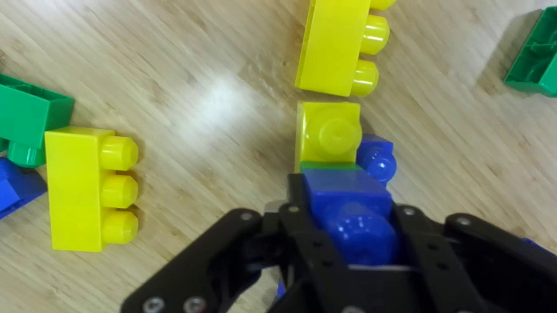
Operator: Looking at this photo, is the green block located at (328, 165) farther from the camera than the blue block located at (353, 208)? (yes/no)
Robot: Yes.
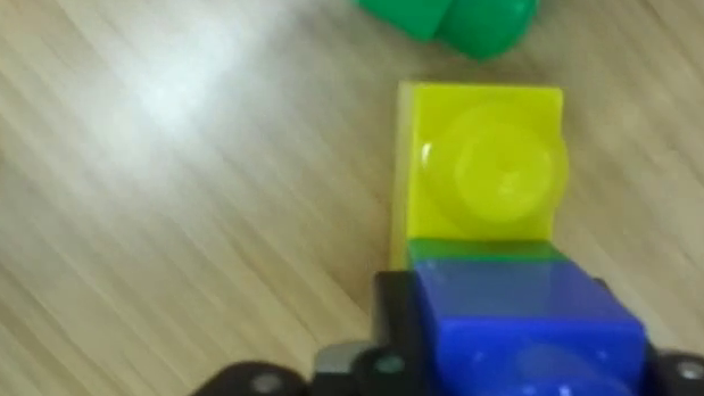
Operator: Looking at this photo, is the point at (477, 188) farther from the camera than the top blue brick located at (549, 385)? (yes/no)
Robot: Yes.
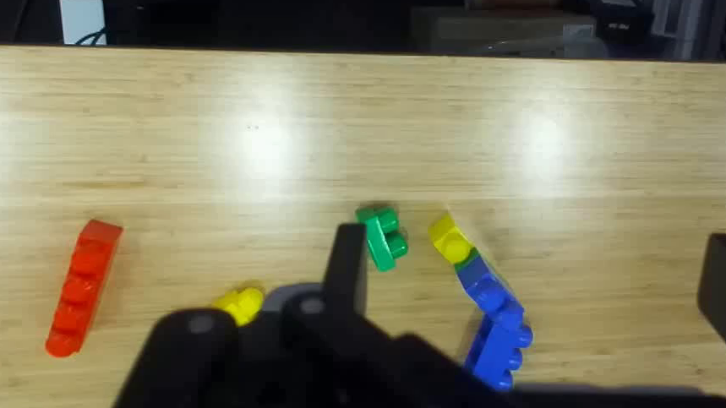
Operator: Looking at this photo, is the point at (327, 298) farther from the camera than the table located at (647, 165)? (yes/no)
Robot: No.
